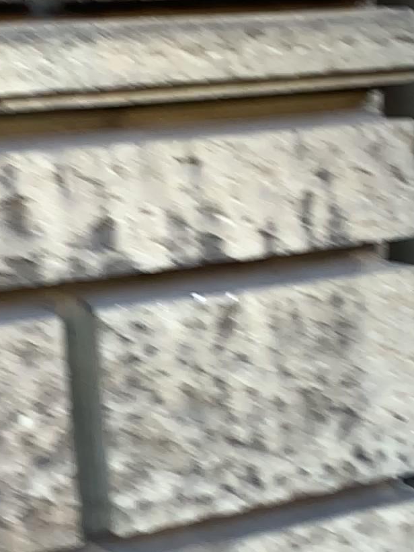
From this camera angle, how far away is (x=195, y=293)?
6.90 feet

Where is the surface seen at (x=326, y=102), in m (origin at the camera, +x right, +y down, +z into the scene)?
(0.24, -0.35, 2.16)

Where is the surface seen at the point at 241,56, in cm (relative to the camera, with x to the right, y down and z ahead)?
(6, -41, 200)

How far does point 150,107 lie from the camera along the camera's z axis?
201cm

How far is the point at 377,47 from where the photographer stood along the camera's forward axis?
6.86 ft

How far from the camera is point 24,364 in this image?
6.42 feet

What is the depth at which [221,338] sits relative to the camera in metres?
2.08

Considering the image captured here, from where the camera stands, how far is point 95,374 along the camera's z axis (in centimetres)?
201

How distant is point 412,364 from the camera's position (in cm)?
227

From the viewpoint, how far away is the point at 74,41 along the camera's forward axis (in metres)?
1.90

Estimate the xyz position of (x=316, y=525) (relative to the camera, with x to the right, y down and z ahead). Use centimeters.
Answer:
(23, 52, 222)

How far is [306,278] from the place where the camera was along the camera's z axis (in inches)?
86.2
